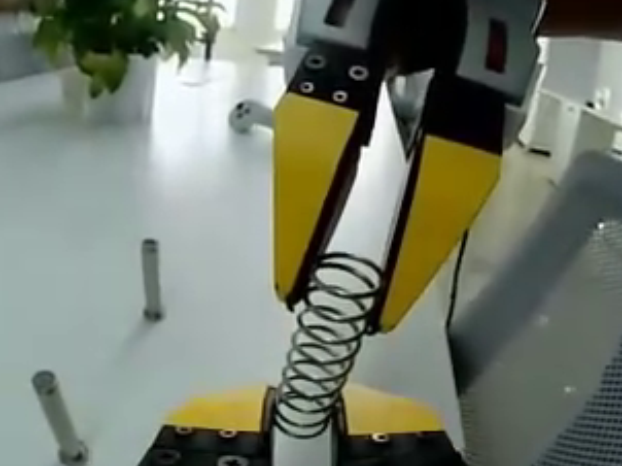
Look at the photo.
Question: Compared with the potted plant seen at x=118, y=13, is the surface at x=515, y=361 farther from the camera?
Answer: no

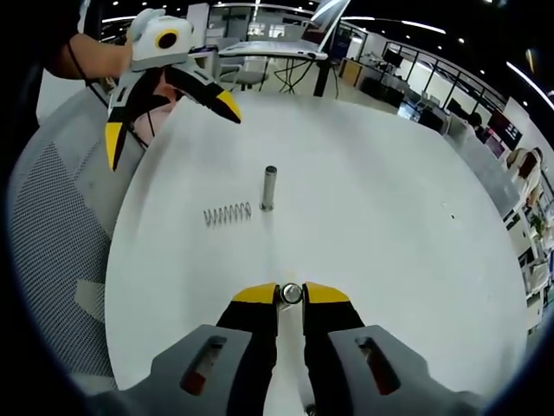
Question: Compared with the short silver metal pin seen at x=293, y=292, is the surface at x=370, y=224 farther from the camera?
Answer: yes

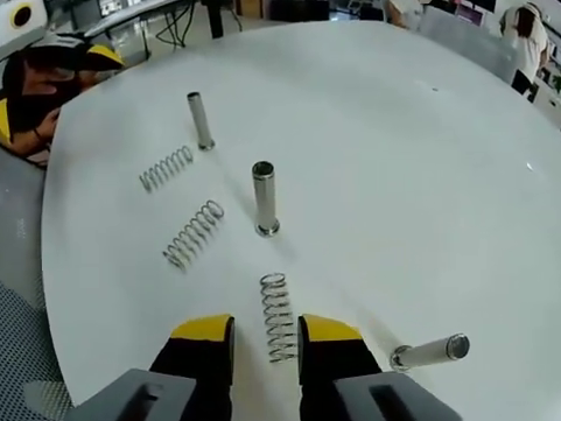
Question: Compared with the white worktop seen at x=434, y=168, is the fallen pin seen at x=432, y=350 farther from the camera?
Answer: no

